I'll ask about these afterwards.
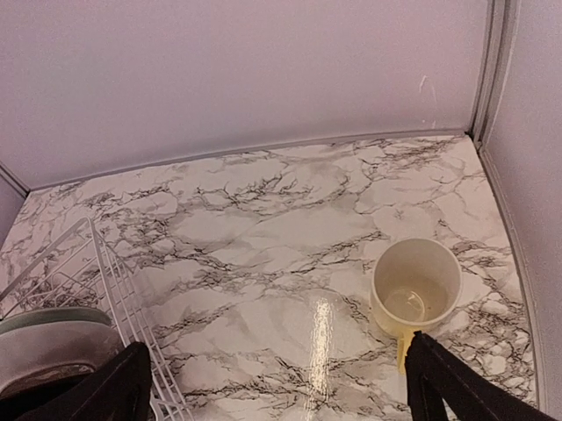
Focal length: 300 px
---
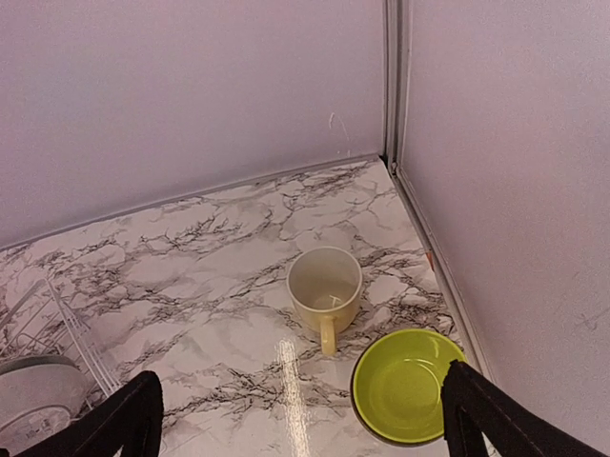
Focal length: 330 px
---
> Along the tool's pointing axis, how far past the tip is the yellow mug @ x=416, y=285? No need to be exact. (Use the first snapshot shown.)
Close to 16 centimetres.
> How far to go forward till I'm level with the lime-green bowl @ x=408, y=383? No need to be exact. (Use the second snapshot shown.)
13 centimetres ahead.
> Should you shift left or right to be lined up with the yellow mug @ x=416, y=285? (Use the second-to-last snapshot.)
Right.
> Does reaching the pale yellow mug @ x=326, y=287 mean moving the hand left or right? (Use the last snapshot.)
It's right for the pale yellow mug @ x=326, y=287.
